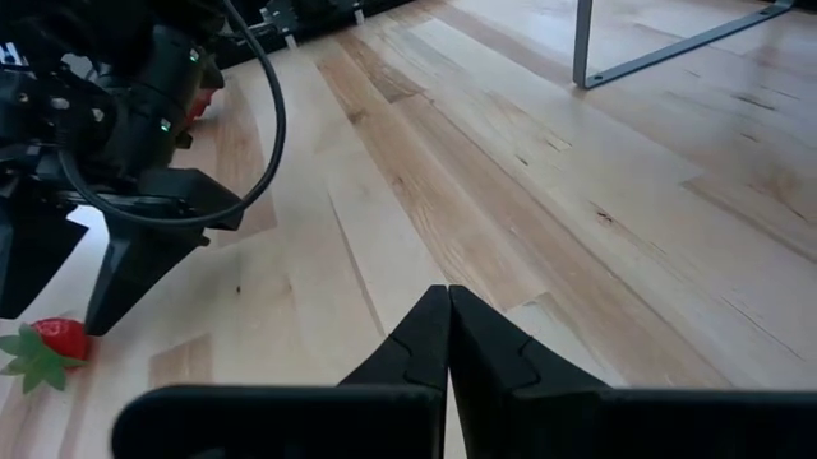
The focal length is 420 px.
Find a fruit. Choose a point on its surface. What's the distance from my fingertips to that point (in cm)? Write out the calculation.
Where the fingertips would meet: pixel (449, 302), depth ≈ 10.9 cm
Fruit: pixel (49, 346), depth ≈ 23.5 cm
Ahead = object depth - fingertip depth = 23.5 - 10.9 = 12.6 cm
Right of the fingertips ≈ -21.7 cm
Down from the fingertips ≈ 4.7 cm
Straight-line distance = √(ahead² + right² + down²) = √(12.6² + (-21.7)² + 4.7²) = 25.5 cm
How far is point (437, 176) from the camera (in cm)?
31.0
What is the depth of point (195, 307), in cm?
26.6
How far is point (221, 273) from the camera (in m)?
0.285
